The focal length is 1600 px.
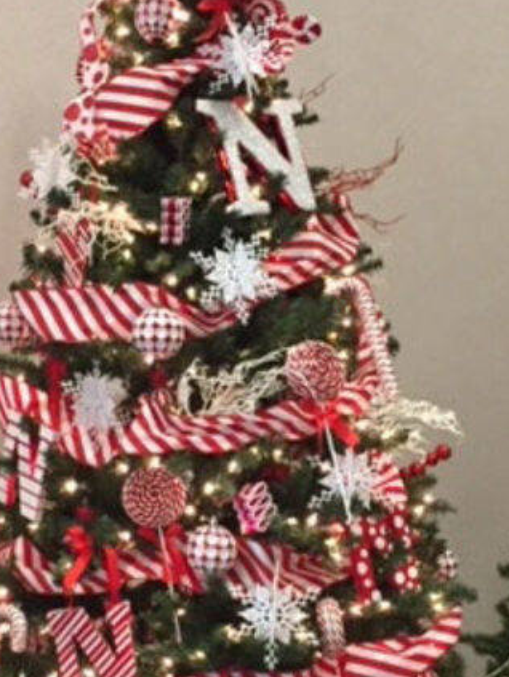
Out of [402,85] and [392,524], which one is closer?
[392,524]

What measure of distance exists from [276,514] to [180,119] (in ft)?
2.00

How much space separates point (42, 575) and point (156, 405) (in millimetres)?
323

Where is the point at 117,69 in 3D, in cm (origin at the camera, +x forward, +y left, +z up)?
(244, 21, 40)

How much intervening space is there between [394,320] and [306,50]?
0.68 meters

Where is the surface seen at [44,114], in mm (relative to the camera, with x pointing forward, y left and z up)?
(3280, 429, 455)

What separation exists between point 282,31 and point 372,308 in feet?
1.46

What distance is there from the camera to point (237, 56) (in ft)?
7.81

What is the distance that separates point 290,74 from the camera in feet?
11.8

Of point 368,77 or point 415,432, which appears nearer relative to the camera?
point 415,432

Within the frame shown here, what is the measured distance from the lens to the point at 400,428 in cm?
257

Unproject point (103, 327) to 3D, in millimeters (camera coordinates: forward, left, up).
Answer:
(2369, 224, 16)

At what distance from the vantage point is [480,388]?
4.06 metres

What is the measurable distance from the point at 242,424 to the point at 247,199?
1.09 ft

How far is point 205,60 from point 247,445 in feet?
1.89

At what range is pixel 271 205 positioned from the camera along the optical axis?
2452 mm

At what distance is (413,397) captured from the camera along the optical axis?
3.89m

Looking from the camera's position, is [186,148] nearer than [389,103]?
Yes

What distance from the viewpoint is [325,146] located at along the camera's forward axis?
371 cm

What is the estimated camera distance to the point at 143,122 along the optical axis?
237 centimetres

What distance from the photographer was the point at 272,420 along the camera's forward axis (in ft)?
7.75
